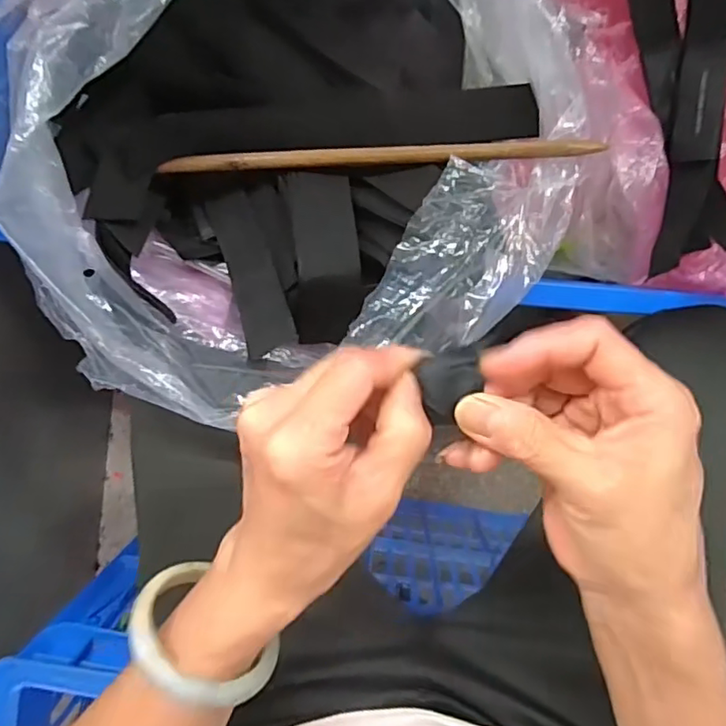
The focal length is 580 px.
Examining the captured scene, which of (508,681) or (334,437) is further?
(508,681)

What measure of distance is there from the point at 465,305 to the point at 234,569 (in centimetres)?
23.4

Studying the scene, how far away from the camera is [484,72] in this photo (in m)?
0.43

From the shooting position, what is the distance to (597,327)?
22.5 cm

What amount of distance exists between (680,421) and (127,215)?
393 mm

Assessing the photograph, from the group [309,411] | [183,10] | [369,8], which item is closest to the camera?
[309,411]

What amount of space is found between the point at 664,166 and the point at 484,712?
18.03 inches

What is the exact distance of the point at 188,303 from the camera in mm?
456

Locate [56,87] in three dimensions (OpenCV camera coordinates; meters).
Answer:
(-0.186, -0.168, 0.334)

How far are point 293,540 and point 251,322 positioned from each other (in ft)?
0.82

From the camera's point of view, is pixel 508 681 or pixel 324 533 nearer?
pixel 324 533

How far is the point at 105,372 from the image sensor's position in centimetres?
38.7

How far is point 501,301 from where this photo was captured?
41.2 centimetres

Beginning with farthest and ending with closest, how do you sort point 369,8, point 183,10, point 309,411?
point 369,8, point 183,10, point 309,411

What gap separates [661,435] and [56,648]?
0.55 m

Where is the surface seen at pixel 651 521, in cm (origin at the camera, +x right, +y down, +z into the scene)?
(10.4, 5.5, 22.0)

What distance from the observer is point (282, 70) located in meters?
0.42

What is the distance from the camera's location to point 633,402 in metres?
0.23

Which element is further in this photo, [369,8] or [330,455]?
[369,8]

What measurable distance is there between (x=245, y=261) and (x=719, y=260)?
0.40 m

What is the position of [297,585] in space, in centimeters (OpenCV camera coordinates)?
(-2.6, 8.6, 24.1)

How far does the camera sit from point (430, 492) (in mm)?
985

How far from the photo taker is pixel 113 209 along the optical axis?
0.43m
